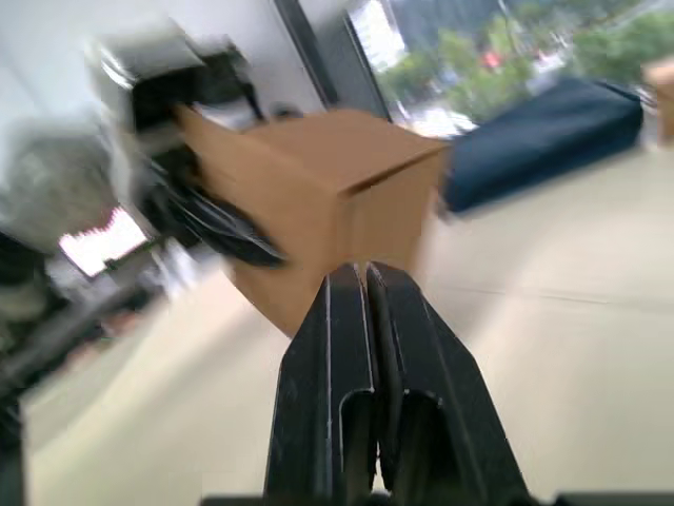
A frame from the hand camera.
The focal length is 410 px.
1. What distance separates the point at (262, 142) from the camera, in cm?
15.8
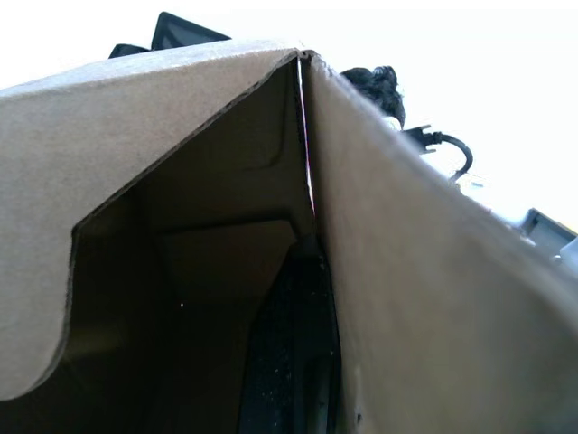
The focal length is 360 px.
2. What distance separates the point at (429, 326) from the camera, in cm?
7.0
